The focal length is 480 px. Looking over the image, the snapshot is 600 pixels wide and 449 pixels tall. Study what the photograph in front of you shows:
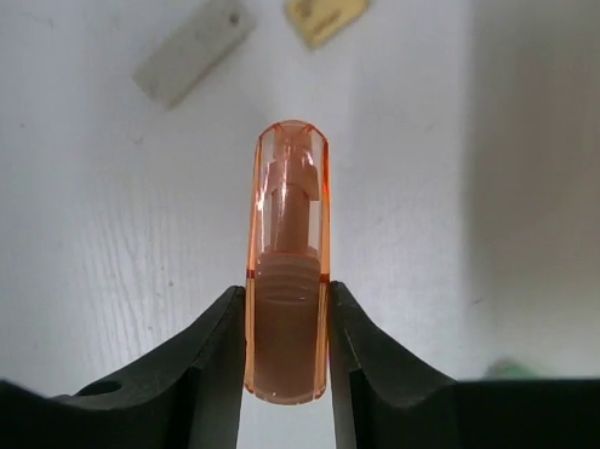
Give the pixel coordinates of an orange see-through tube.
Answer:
(287, 268)

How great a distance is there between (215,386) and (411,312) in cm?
16.1

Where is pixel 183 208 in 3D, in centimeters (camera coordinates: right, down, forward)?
(-5.5, -0.7, 22.6)

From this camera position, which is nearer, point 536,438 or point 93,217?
point 536,438

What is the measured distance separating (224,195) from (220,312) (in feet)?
0.38

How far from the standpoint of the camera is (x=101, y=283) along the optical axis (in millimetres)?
231

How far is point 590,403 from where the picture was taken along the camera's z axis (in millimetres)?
32

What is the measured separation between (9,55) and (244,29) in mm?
108

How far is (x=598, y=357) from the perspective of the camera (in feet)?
0.76

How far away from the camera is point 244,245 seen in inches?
8.97

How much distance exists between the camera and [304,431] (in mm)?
240

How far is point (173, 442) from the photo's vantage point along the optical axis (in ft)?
0.20

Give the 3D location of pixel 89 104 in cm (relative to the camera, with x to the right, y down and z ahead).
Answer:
(-9.7, -5.5, 22.0)

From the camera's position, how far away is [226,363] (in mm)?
99

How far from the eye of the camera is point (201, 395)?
0.252ft

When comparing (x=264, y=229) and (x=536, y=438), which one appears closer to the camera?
(x=536, y=438)

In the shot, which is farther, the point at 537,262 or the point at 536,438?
the point at 537,262

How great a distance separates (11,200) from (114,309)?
71mm
